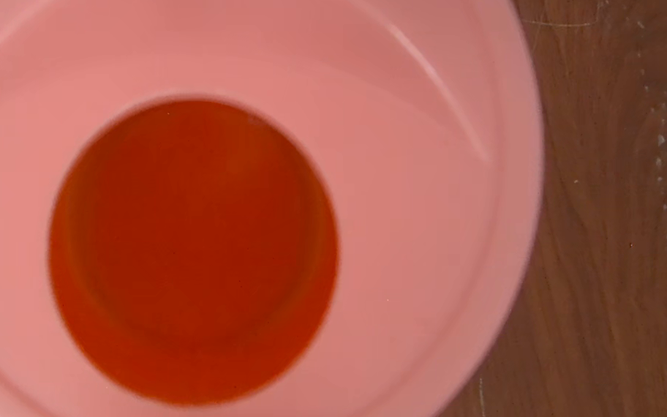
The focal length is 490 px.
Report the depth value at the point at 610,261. 0.247 meters.
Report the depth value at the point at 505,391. 0.213 meters.
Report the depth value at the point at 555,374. 0.223 meters.
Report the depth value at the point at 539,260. 0.234 meters.
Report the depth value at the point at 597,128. 0.262 meters.
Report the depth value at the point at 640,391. 0.236 meters.
